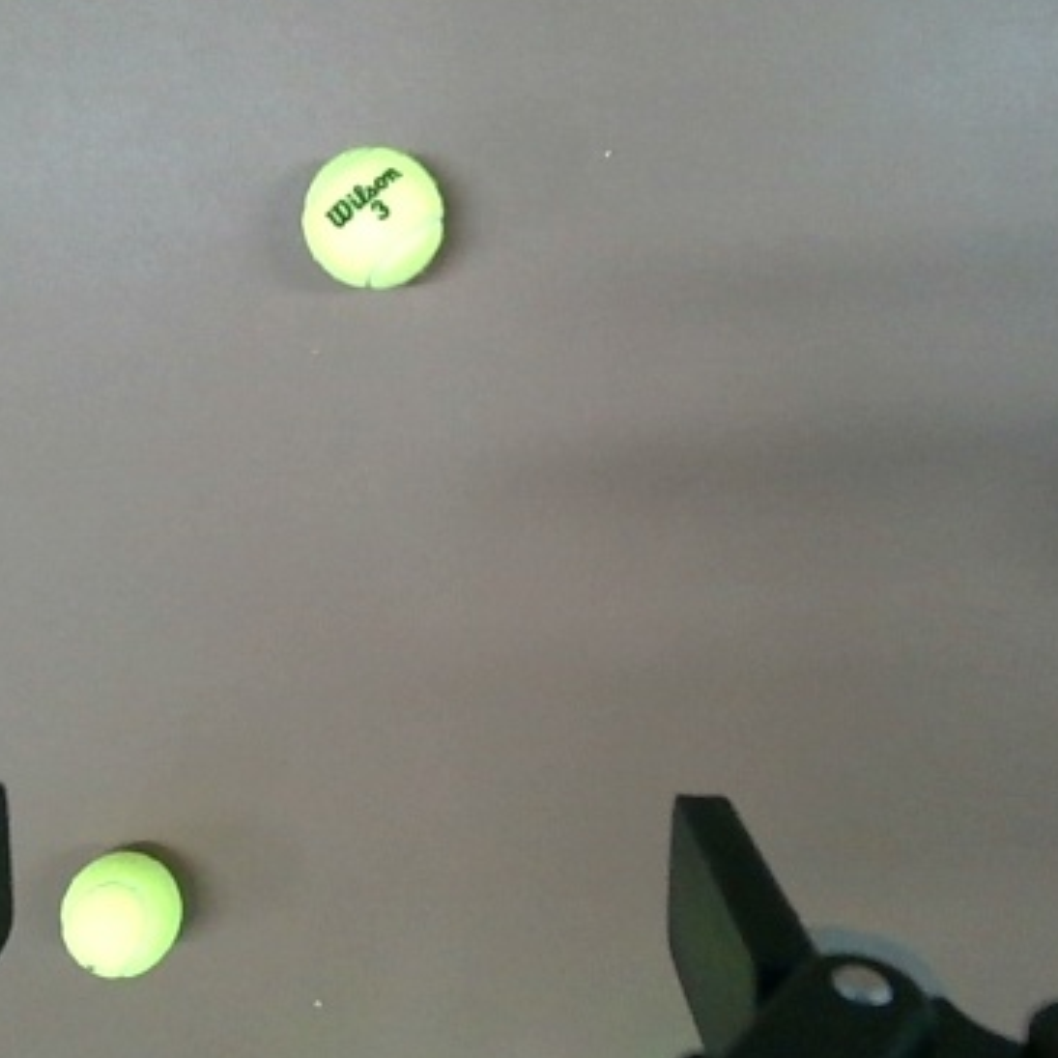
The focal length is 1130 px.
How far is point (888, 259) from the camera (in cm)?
57.9
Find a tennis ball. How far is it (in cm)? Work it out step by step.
Pixel: (375, 201)
Opposite edges: (302, 218), (442, 218)
Apparent size = 442 - 302 = 140 px
Actual size ≈ 6.6 cm
Distance from the camera = focal length * actual size / apparent size = 1130 * 6.6 / 140 = 53.3 cm
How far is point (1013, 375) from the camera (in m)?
0.588
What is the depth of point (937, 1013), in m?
0.105
